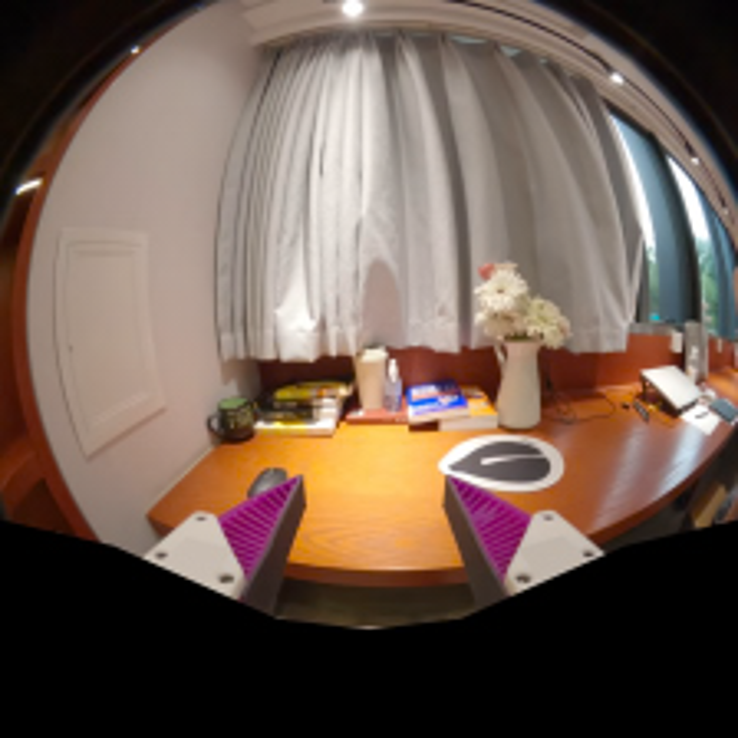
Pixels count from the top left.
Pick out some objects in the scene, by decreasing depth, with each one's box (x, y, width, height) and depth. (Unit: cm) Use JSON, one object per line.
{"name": "book", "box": [273, 379, 80, 23], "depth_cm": 76.7}
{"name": "book", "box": [346, 402, 63, 23], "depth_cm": 74.6}
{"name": "book", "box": [257, 395, 86, 27], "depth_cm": 73.6}
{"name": "book", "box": [405, 379, 63, 46], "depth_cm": 73.4}
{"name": "beige cup", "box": [353, 349, 36, 60], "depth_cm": 73.2}
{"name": "clear plastic bottle", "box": [385, 359, 17, 53], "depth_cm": 73.2}
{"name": "book", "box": [254, 418, 85, 17], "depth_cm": 69.6}
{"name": "book", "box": [438, 385, 59, 47], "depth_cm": 66.0}
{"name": "dark green mug", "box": [208, 399, 49, 42], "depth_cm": 64.2}
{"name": "white vase", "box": [497, 339, 43, 89], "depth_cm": 62.3}
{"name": "white flower", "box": [478, 313, 43, 26], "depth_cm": 58.4}
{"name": "white flower", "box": [474, 267, 53, 46], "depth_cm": 55.4}
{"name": "white flower", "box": [524, 297, 46, 52], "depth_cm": 52.2}
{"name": "black computer mouse", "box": [247, 468, 40, 29], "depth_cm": 47.0}

